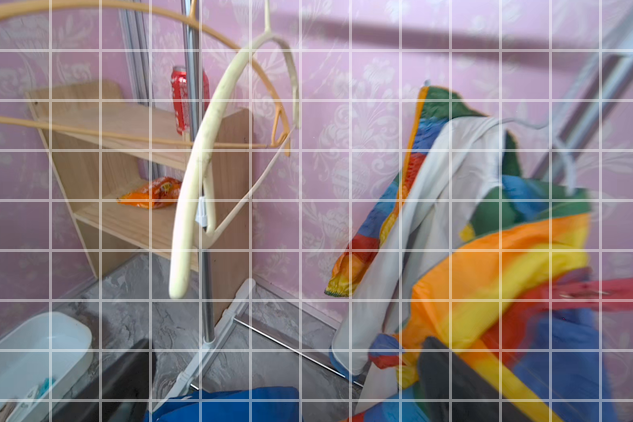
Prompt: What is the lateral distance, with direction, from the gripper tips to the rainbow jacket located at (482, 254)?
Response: 0.14m to the right or so.

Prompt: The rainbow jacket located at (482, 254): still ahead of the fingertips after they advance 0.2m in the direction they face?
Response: No.

